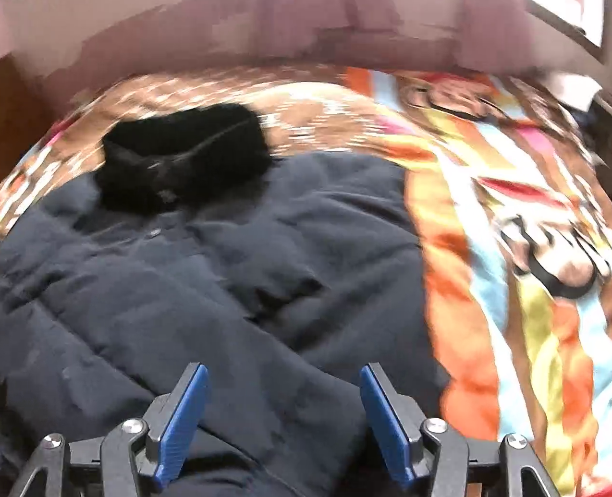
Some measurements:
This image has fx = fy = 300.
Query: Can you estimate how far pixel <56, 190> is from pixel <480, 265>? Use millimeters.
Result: 550 mm
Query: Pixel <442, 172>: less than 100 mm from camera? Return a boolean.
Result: False
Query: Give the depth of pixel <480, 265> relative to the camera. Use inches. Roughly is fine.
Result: 11 in
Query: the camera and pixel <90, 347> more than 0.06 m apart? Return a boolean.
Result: True
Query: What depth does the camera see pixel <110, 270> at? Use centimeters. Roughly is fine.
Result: 19 cm
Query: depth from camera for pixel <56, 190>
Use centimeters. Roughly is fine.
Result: 31 cm
